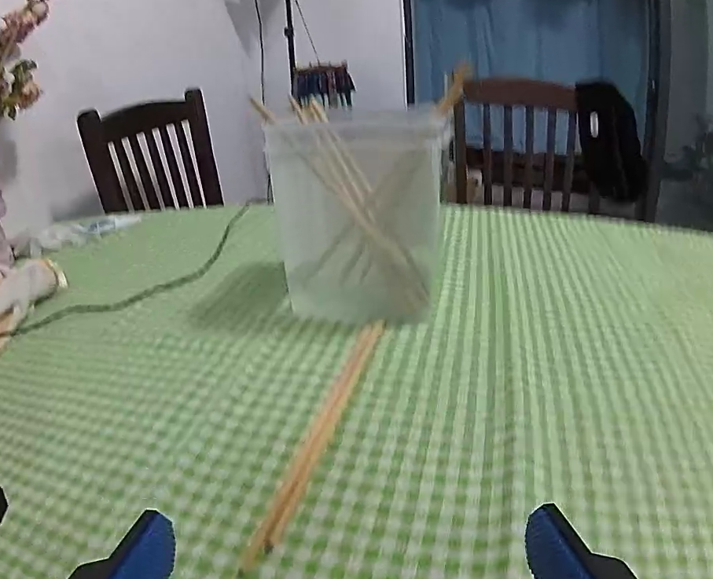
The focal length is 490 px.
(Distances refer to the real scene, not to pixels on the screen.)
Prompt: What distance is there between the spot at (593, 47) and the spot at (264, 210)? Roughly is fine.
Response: approximately 291 centimetres

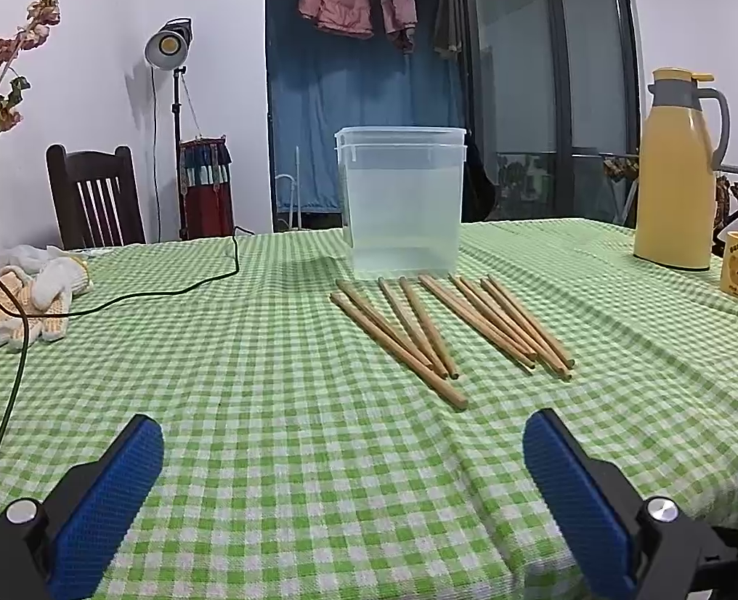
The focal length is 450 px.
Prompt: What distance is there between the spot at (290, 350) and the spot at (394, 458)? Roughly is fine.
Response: approximately 15 centimetres

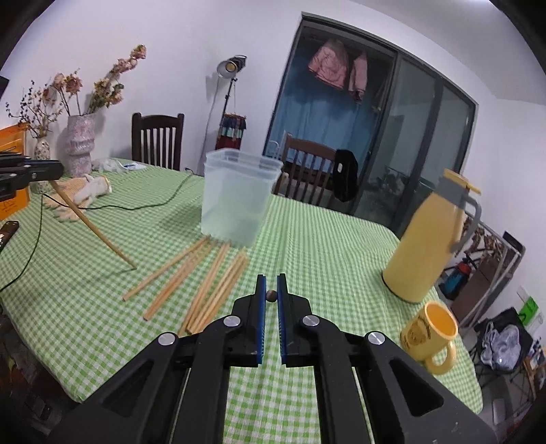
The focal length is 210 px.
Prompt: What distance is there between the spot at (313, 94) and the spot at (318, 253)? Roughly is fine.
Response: approximately 305 centimetres

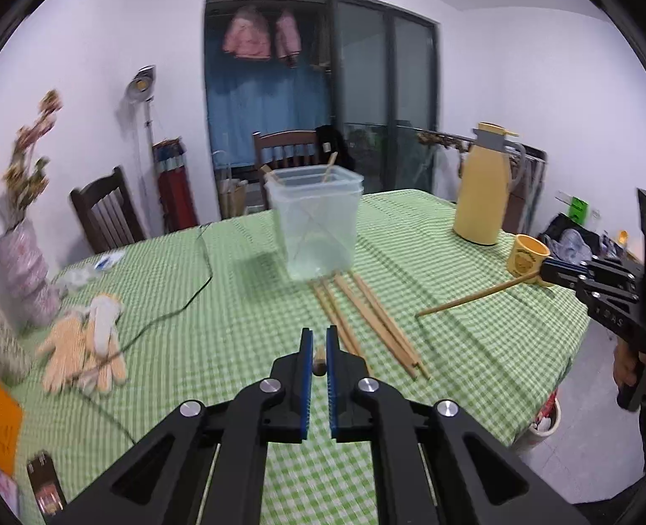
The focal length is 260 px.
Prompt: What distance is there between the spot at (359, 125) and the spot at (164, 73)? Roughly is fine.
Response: approximately 178 centimetres

